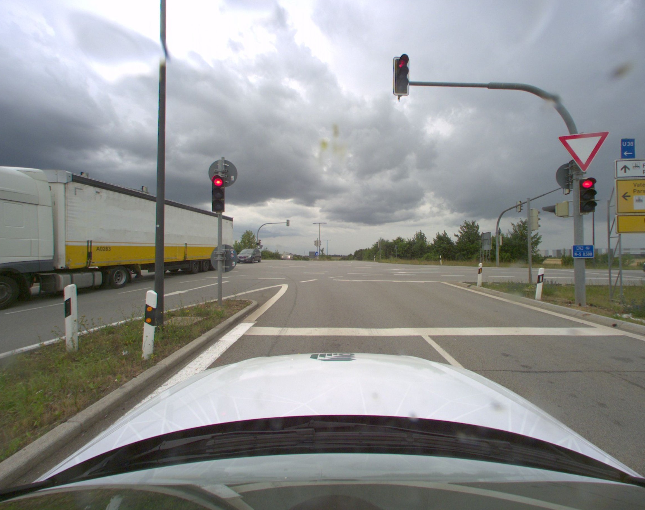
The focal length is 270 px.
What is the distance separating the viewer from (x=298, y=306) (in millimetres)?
7568

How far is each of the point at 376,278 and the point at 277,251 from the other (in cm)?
5449

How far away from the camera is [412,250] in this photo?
46.3 metres

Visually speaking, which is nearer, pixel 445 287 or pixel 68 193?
pixel 68 193

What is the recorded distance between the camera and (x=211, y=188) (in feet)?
22.3

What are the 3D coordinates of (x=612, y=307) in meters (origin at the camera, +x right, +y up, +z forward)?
(6.63, -1.19, 6.03)

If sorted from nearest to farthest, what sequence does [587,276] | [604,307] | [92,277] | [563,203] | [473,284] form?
[604,307]
[563,203]
[92,277]
[473,284]
[587,276]

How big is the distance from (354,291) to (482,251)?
34942 millimetres

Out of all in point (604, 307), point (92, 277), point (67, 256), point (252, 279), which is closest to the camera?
point (604, 307)

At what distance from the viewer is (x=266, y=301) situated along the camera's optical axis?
8147mm

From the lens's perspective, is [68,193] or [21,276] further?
[68,193]

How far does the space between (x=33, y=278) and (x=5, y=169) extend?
3.01 m

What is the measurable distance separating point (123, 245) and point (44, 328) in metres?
6.38

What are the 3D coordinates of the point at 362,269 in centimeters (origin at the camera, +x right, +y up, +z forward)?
(320, -114, 2152)

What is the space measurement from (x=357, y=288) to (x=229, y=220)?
14.3 m

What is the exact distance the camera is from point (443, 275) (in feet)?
55.0

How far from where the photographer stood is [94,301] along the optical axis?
849cm

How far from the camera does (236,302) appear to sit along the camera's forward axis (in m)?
7.60

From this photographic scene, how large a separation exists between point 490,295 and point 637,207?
5013 mm

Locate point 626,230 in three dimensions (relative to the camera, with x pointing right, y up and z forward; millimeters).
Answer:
(9510, 765, 8220)

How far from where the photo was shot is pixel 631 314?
586 cm

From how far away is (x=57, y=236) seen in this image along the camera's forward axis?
8.74m

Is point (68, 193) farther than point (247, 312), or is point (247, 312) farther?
point (68, 193)
